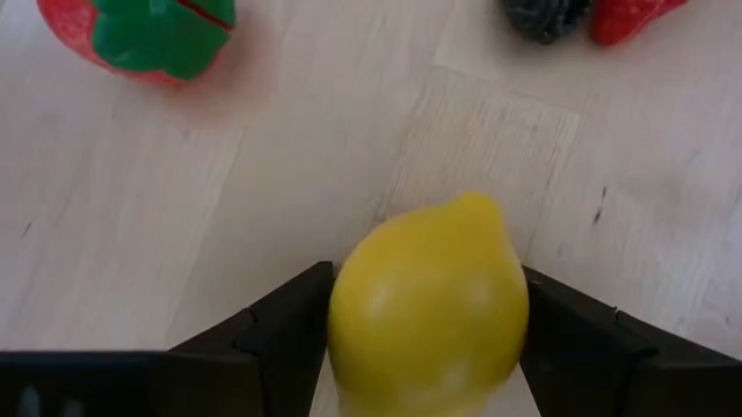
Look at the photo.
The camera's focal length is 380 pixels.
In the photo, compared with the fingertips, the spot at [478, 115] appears higher.
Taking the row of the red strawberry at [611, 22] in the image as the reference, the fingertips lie below it.
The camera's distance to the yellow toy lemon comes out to 0.071 meters.
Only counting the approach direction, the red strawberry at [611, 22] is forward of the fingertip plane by 0.015 meters.
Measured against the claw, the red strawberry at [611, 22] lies right.
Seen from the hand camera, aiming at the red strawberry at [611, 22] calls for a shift up.
